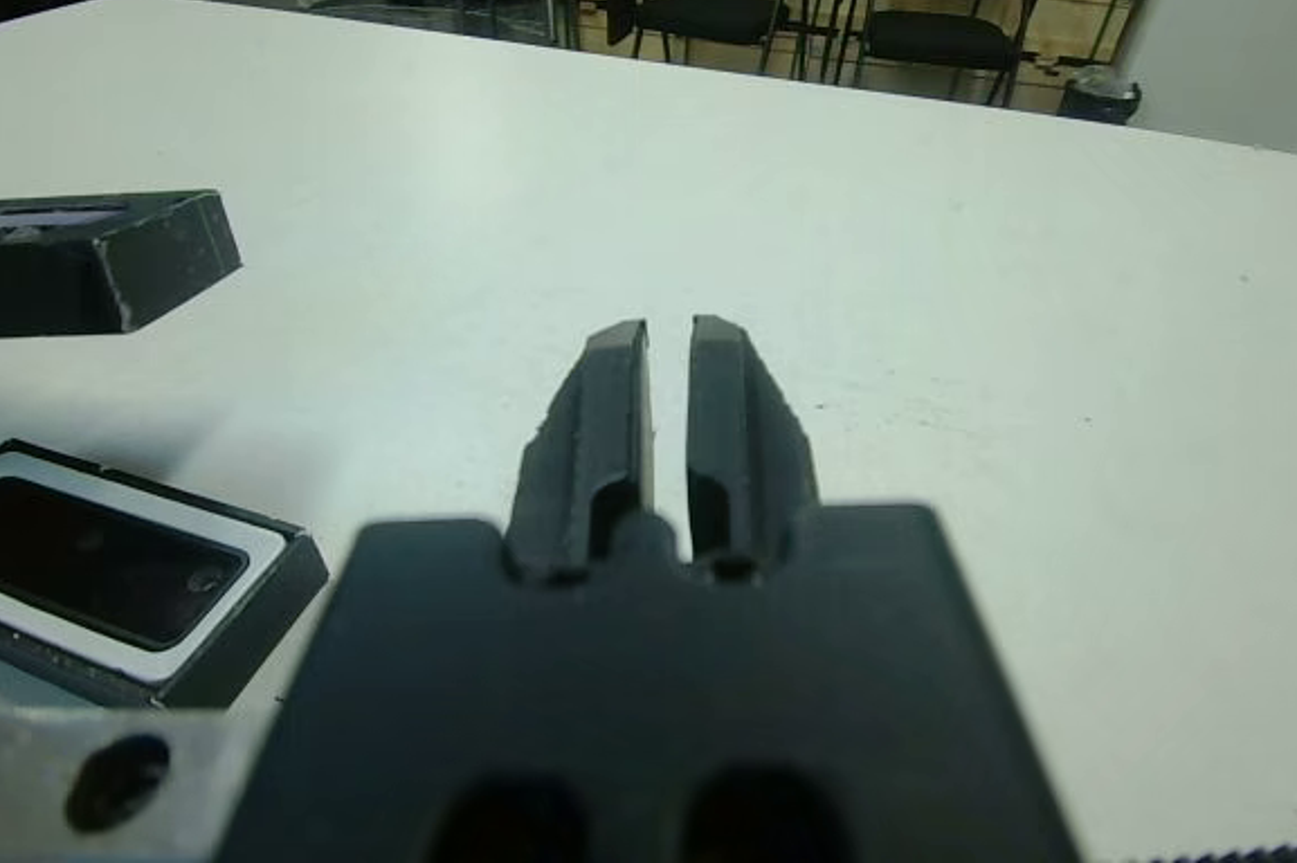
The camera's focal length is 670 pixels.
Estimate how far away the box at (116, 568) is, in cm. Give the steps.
Actual span: about 5.5 cm
Edges: (78, 692), (144, 480)
Span in the image = sqrt((144 - 78)^2 + (692 - 480)^2) = 222 px
Depth = focal length * actual span / span in the image = 670 * 5.5 / 222 = 16.6 cm
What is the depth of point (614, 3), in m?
2.301
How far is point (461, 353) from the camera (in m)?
0.270
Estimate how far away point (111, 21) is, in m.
0.649
